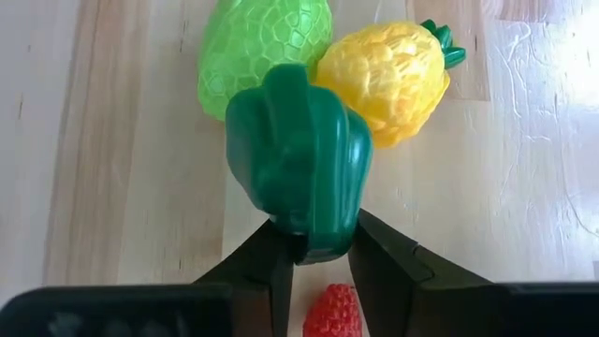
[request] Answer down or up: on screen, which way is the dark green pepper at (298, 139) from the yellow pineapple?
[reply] down
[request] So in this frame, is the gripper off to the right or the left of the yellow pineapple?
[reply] left
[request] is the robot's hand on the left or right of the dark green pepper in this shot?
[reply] right
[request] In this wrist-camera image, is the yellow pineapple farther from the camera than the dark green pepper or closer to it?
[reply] farther
